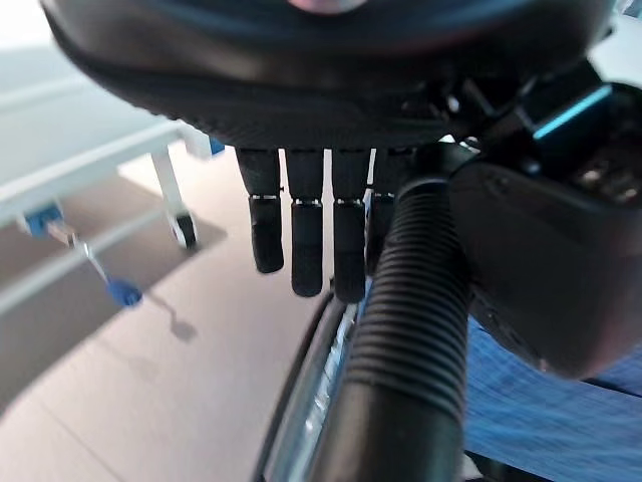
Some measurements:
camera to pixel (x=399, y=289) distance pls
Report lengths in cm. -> The photo places pixel (x=399, y=289) at a depth of 6.7cm.
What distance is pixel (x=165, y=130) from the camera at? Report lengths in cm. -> Pixel (x=165, y=130) lies at roughly 48.3cm from the camera.
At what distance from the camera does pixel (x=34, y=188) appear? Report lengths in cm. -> As far as I can tell, pixel (x=34, y=188) is 38.4cm from the camera.
